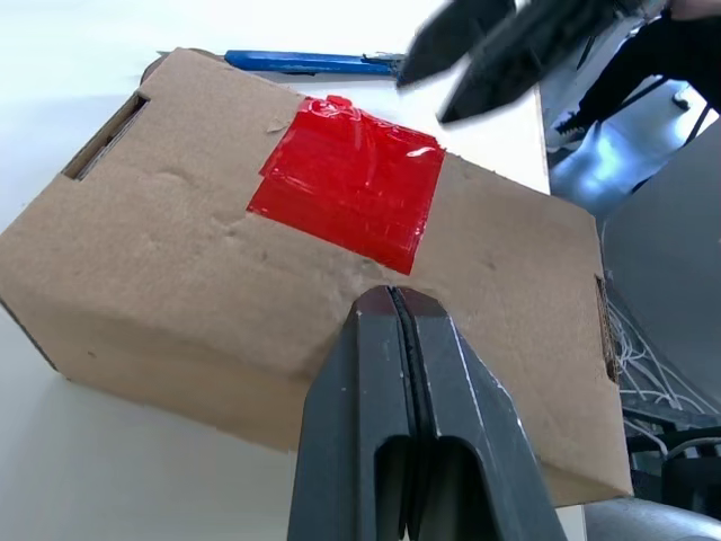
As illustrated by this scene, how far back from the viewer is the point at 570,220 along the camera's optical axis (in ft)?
0.502

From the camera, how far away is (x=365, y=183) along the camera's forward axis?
0.396 feet

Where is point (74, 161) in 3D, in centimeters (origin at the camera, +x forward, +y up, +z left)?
(10.6, 2.7, 6.8)

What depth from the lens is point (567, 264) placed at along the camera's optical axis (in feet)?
0.454

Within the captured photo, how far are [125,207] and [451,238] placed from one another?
87 millimetres

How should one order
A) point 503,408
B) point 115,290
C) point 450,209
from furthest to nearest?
point 450,209 → point 115,290 → point 503,408

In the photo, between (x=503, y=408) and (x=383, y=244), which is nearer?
(x=503, y=408)

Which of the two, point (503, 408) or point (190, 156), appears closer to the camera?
point (503, 408)

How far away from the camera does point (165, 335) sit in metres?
0.090

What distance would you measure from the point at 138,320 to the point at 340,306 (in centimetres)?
4.7

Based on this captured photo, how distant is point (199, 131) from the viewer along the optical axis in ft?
0.417

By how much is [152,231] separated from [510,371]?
3.69 inches

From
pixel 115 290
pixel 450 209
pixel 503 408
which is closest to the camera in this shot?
pixel 503 408

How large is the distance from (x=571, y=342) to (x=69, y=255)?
0.126 meters

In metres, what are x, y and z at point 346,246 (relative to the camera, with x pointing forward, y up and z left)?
(0.115, 0.007, 0.003)

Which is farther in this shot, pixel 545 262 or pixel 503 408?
pixel 545 262

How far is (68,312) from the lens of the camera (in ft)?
0.279

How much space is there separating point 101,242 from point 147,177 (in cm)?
2.2

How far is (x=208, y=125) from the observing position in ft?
0.424

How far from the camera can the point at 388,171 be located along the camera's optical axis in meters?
0.126

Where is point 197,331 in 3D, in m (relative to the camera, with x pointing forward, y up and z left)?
(0.094, -0.012, 0.034)

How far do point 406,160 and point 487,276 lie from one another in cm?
4.2

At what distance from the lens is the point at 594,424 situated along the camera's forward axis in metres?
0.109
